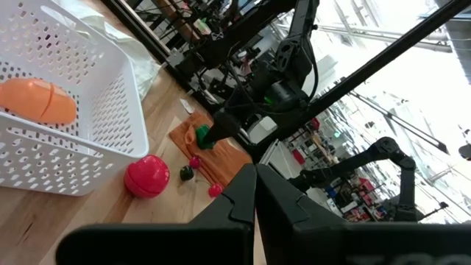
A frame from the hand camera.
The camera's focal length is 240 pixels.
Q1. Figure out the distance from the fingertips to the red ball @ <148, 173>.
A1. Straight-line range from the fingertips to the red ball @ <148, 173>: 8.7 inches.

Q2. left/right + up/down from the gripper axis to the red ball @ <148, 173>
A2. Aligning the claw with the red ball @ <148, 173> in gripper coordinates takes 4.7 inches left and 3.5 inches down.

